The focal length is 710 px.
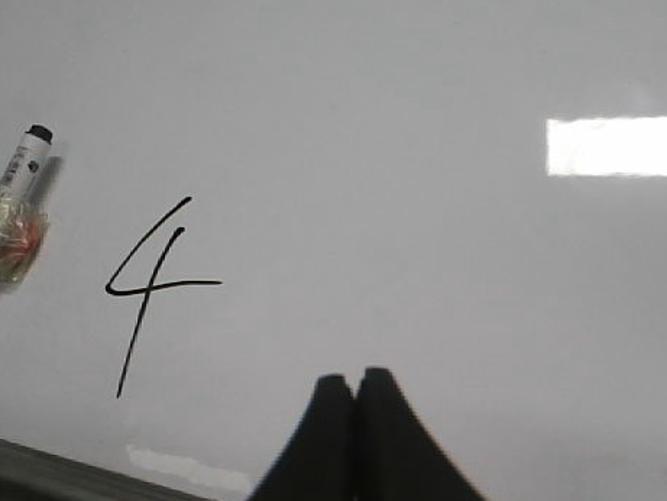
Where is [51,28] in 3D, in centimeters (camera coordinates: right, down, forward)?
(-20.3, -16.0, 51.8)

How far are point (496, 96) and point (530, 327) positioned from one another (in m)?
0.115

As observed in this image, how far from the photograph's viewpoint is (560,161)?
31.4 centimetres

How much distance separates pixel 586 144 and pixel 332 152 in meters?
0.127

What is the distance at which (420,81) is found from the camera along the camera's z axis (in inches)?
14.19

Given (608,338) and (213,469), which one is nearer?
(608,338)

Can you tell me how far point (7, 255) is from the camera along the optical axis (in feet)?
1.406

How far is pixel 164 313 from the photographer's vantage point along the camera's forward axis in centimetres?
38.0

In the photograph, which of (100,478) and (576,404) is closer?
(576,404)

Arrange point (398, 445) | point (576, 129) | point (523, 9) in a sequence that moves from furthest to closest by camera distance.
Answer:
point (523, 9)
point (576, 129)
point (398, 445)

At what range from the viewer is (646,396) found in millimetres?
269

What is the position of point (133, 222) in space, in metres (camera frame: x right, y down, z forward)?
(-0.115, -0.016, 0.413)

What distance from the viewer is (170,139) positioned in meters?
0.424

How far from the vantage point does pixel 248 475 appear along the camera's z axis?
327 mm

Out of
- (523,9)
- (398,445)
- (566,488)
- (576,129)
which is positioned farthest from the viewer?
(523,9)

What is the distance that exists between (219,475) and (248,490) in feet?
0.056

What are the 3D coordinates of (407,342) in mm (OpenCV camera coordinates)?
(33, 41, 316)

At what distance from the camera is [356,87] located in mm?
377

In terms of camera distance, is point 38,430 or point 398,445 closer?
point 398,445

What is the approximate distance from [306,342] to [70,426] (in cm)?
13.9

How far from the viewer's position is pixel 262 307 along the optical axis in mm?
355

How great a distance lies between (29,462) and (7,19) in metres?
0.339

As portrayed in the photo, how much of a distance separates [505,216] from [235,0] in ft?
0.772
